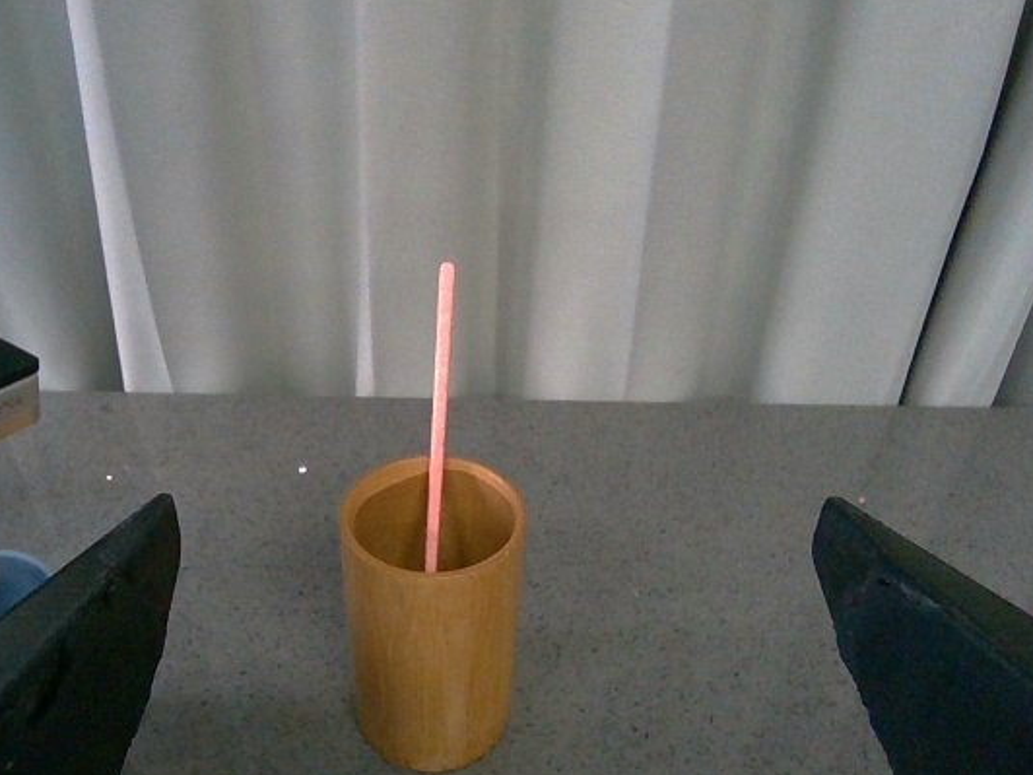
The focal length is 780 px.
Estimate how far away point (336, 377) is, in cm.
69.0
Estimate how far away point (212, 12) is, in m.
0.517
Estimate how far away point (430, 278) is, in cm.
59.9
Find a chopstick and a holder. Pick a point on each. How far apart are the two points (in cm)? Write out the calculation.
Chopstick: pixel (437, 412), depth: about 36.3 cm
Holder: pixel (433, 636), depth: about 31.7 cm
Gap across the image: about 8.8 cm
Depth gap = 36.3 - 31.7 = 4.6 cm
Distance = sqrt(gap across the image^2 + depth gap^2) = sqrt(8.8^2 + 4.6^2) = 9.9 cm
